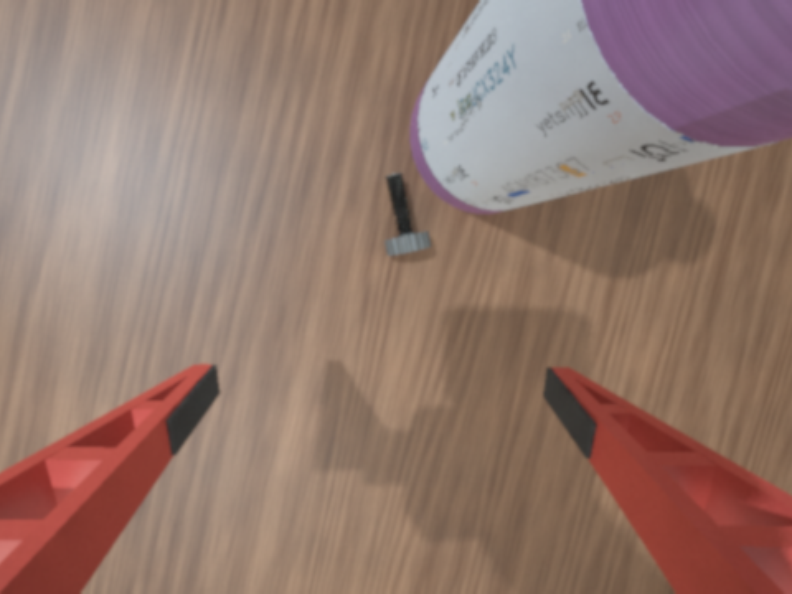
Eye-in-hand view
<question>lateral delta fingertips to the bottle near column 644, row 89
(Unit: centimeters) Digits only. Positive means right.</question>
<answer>4.5</answer>
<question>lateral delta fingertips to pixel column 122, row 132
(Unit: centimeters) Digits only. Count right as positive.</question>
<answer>-10.2</answer>
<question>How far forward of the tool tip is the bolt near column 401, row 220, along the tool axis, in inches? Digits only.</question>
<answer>3.3</answer>
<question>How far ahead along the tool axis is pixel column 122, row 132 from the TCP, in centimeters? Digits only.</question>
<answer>8.3</answer>
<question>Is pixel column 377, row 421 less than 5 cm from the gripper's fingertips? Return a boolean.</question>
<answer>false</answer>
